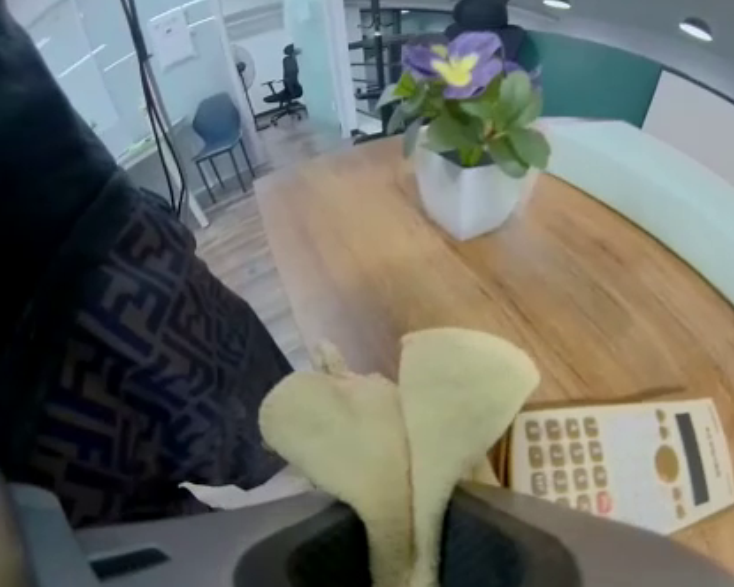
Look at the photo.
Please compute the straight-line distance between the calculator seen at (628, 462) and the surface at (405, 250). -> The distance is about 21.1 centimeters.
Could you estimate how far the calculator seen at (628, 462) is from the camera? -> 7.9 centimeters or so.
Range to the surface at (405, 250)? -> Maybe 21.9 centimeters.
